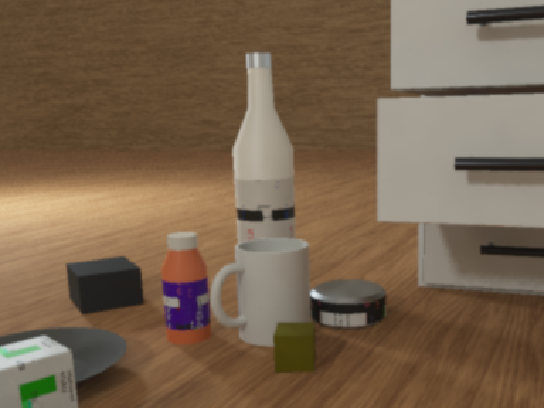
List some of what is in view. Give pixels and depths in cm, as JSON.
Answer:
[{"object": "block", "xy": [295, 347], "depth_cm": 53.4}, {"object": "can", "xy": [349, 303], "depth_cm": 63.3}, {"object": "box", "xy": [105, 285], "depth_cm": 74.7}, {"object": "bottle", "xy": [186, 291], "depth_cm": 61.5}]

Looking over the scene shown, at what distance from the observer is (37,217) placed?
1.546 m

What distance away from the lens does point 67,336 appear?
616 mm

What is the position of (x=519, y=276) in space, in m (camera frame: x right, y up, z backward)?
(0.306, -0.090, -0.728)

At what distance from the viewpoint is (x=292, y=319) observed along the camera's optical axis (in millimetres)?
606

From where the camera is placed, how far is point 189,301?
0.617 metres

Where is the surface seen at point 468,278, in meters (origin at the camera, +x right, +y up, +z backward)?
(0.250, -0.095, -0.755)

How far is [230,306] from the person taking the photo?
0.744 m

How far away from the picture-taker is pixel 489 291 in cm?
75.7

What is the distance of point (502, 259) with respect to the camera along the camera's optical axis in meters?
0.734

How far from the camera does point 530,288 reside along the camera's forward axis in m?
0.724
